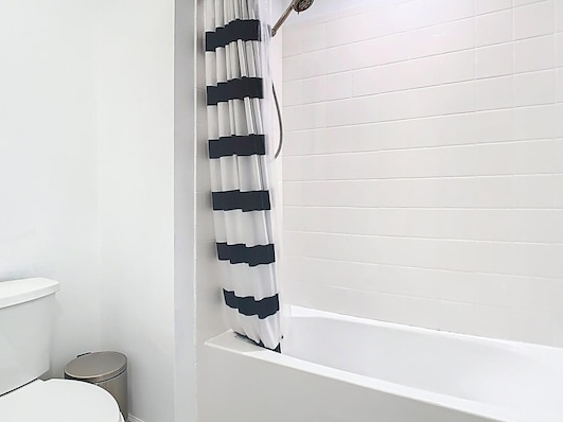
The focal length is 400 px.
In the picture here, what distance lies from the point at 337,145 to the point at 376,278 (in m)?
0.76

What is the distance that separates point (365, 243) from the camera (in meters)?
2.21

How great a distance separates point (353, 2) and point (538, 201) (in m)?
1.39

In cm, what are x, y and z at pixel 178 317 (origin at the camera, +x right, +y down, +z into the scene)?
(-44, 45, 169)

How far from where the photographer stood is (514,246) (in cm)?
184

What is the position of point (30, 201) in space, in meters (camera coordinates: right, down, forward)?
(-1.09, -0.04, 1.68)

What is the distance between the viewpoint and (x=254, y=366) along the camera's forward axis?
164cm

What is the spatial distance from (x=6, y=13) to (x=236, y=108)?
1036 mm

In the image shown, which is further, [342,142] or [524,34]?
[342,142]

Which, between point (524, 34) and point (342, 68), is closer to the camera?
point (524, 34)

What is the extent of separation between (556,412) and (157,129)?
5.74 feet

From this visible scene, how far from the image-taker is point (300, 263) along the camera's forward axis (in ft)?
7.96

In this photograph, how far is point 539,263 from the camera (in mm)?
1794

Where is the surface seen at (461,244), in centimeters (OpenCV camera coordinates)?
(86, 16, 195)

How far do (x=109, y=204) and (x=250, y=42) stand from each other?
1.00m

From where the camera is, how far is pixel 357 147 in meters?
2.20

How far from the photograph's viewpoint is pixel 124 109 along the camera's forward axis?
5.94ft

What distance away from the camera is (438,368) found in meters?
1.95

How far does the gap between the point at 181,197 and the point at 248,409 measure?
924mm

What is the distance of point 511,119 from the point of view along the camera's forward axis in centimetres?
181

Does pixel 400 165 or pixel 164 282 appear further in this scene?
pixel 400 165
